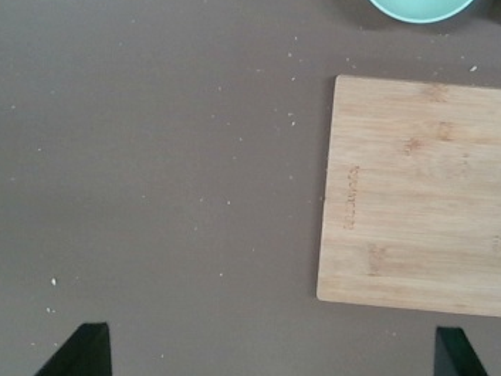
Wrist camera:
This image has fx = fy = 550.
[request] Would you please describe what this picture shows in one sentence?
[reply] A light wooden board and part of a pale turquoise round item rest on a grey-brown surface scattered with small crumbs, with two dark gripper fingertips at the bottom edge.
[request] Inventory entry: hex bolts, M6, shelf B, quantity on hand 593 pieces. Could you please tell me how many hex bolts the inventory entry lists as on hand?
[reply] The entry lists 593 pieces on hand.
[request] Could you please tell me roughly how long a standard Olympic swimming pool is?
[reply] 50 metres
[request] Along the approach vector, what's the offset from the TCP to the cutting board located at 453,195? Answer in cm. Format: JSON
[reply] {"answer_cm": 37.7}
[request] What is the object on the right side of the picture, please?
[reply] A wooden cutting board
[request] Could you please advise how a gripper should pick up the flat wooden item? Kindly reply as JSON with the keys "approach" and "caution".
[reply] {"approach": "Grip it by an exposed edge, closing the fingers across its thickness", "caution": "Keep it level and avoid scraping the surface beneath"}
